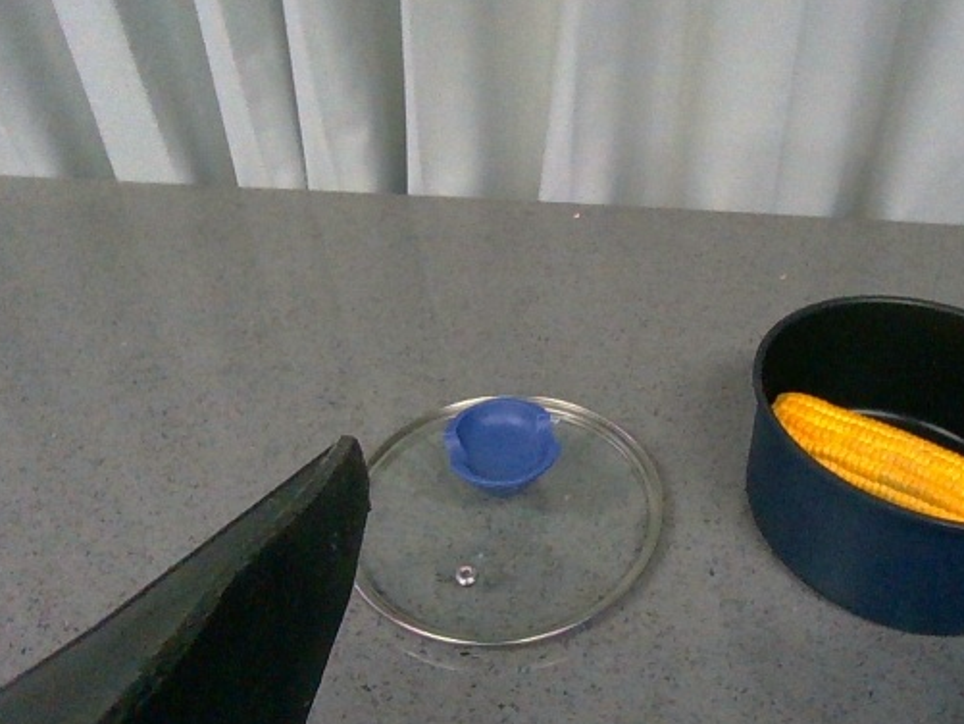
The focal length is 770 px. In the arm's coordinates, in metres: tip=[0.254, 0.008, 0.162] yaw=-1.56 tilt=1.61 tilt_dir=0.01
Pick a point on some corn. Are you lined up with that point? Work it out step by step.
Corn: pixel (909, 470)
Spot straight below the gripper: below the picture
Gap right in the picture ≈ 0.147 m
Gap up in the picture ≈ 0.206 m
Picture right, in the arm's axes = (cos(yaw), sin(yaw)) = (cos(-1.56), sin(-1.56)) = (0.011, -1.000)
Picture up, in the arm's axes = (-sin(yaw), cos(yaw)) = (1.000, 0.011)
Move = gap right × picture right + gap up × picture up = 0.147 × (0.011, -1.000) + 0.206 × (1.000, 0.011) = (0.208, -0.145) m
Target = tip + move = (0.254, 0.008) + (0.208, -0.145) = (0.462, -0.137) m
Length of the move = √(0.208² + (-0.145)²) = 0.254 m
Lined up (within 0.02 m)? 0.254 ≥ 0.02, so no
